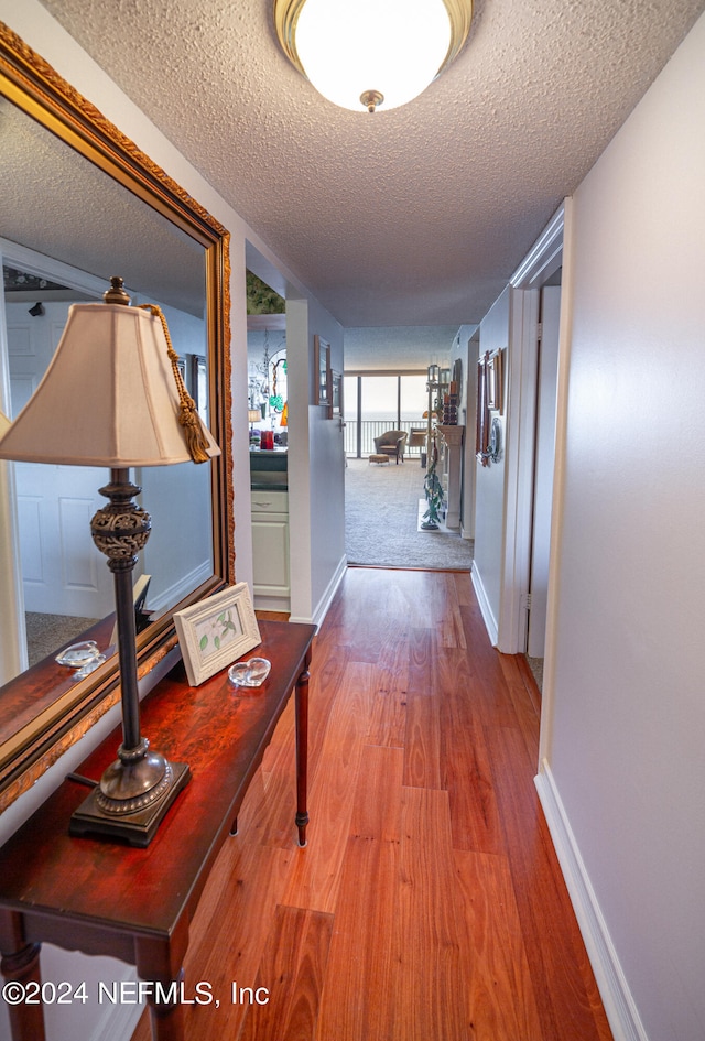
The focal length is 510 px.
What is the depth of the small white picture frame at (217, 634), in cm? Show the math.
Edges: (181, 652), (255, 616)
True span ≈ 22.1 cm
Span in pixels = √((255 - 181)² + (652 - 616)²) = 82 px
Distance = focal length × true span / span in pixels = 510 × 22.1 / 82 = 137.5 cm
